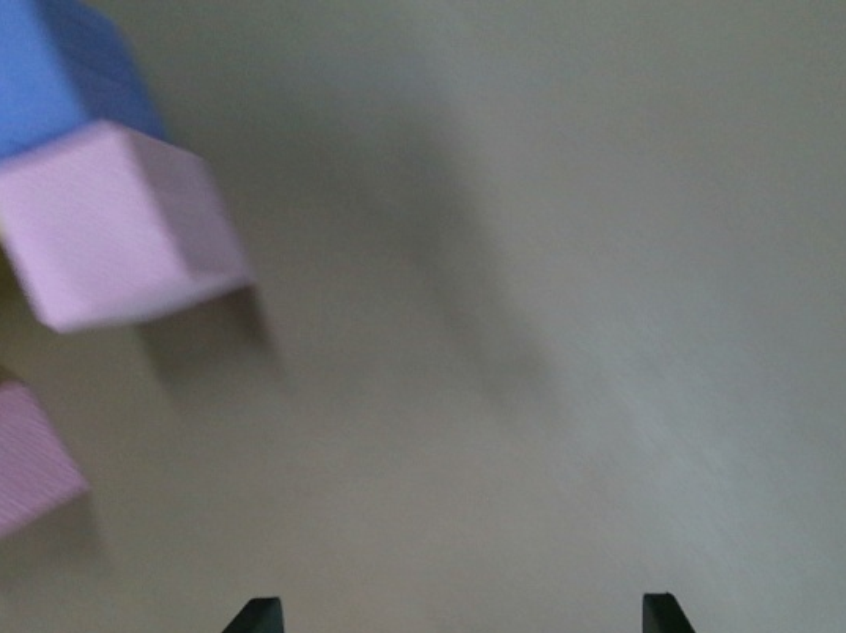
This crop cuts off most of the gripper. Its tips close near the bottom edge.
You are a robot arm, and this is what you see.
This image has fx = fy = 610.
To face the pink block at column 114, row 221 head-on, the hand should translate 13 centimetres to the left and 11 centimetres up.
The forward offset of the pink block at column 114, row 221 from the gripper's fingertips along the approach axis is 7 centimetres.
